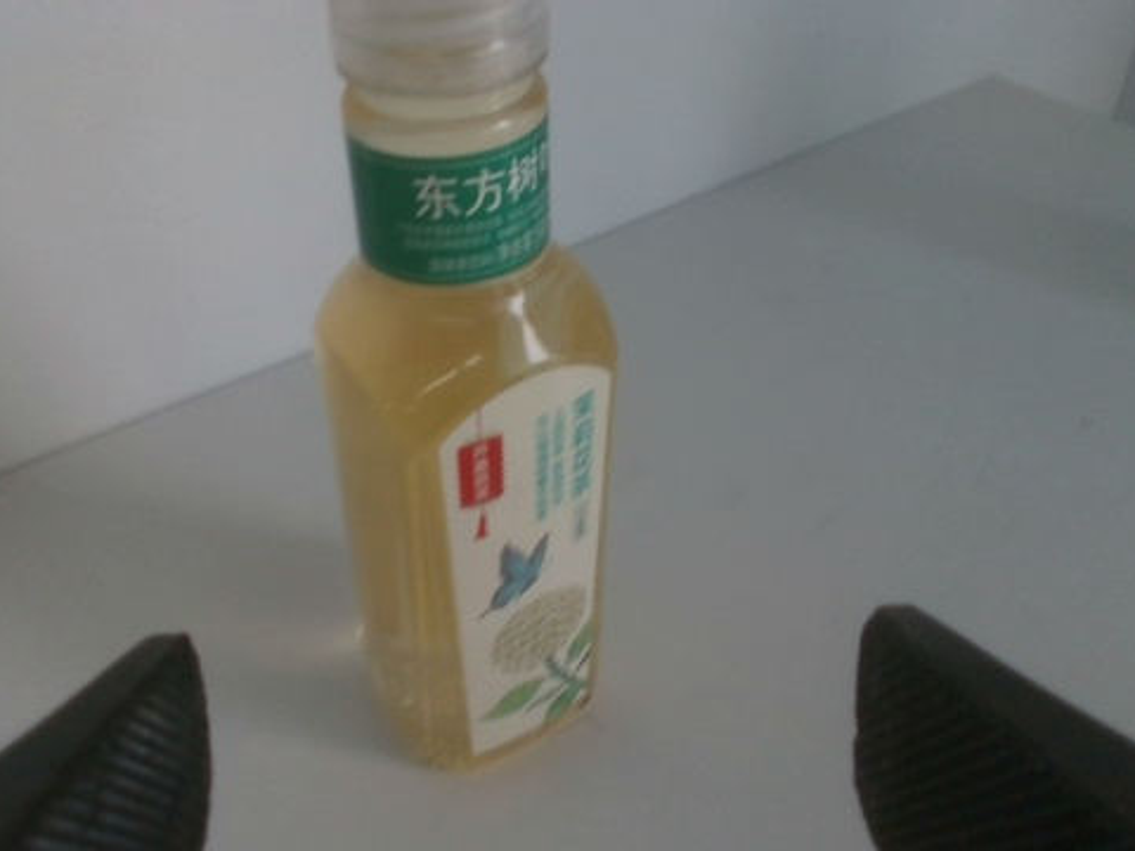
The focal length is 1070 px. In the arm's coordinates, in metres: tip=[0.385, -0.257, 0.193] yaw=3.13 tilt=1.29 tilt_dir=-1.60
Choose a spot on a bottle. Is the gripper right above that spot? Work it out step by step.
Bottle: at (464, 450)
Going straight down, the gripper lands: below the picture
Offset right in the picture ≈ -0.010 m
Offset up in the picture ≈ 0.108 m
Picture right, in the arm's axes = (cos(yaw), sin(yaw)) = (cos(3.13), sin(3.13)) = (-1.000, 0.012)
Picture up, in the arm's axes = (-sin(yaw), cos(yaw)) = (-0.012, -1.000)
Move = offset right × picture right + offset up × picture up = -0.010 × (-1.000, 0.012) + 0.108 × (-0.012, -1.000) = (0.009, -0.108) m
New position = tip + move = (0.385, -0.257) + (0.009, -0.108) = (0.394, -0.365) m
Distance to move = √(0.009² + (-0.108)²) = 0.108 m
Lined up (within 0.02 m)? 0.108 ≥ 0.02, so no
